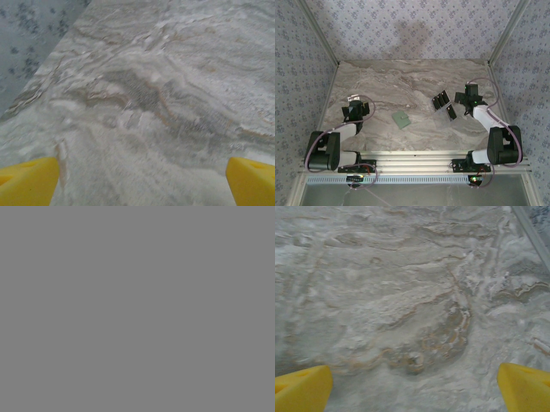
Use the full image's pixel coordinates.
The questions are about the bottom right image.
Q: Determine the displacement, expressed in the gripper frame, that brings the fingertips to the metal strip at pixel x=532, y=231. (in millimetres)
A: 199 millimetres to the right, 70 millimetres up and 235 millimetres forward to reach the metal strip at pixel x=532, y=231.
